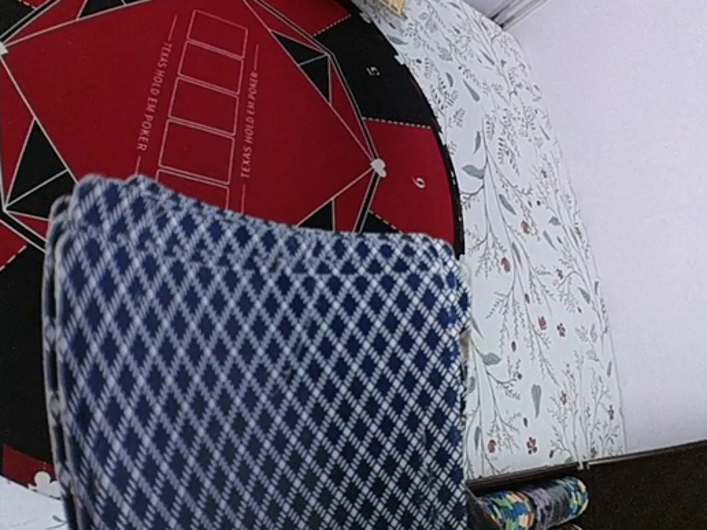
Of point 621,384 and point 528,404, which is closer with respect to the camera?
point 528,404

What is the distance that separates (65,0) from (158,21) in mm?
70

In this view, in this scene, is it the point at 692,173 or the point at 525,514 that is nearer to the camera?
the point at 525,514

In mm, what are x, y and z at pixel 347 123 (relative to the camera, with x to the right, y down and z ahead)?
(-4, -111, 356)

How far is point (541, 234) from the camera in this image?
0.498m

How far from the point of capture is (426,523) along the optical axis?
0.208ft

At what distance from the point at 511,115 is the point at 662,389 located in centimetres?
39.6

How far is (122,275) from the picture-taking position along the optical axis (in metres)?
0.046

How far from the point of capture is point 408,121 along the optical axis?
0.409 meters

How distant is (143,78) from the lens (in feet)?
0.846

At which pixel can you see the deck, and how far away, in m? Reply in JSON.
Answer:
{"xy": [262, 423], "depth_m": 0.054}

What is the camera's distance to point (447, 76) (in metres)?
0.491

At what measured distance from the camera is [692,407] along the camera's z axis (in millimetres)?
440

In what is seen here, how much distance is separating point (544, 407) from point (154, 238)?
431 mm

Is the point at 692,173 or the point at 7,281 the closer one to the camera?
the point at 7,281

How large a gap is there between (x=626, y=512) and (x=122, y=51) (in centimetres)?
54.1

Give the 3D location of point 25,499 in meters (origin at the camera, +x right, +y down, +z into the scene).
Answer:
(-0.146, 0.105, 0.154)

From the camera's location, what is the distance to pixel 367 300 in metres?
0.068
